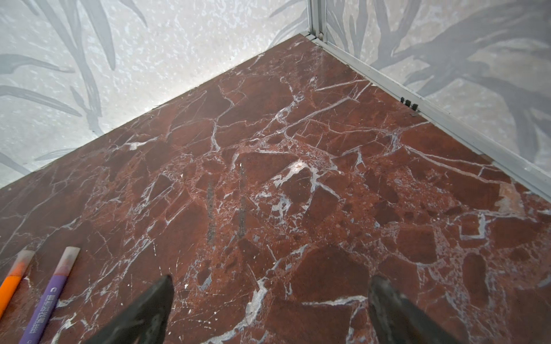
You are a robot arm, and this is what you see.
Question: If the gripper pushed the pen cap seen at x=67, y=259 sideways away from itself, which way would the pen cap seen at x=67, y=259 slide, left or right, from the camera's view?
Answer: Left

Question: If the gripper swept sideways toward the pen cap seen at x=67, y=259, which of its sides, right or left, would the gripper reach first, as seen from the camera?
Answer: Right

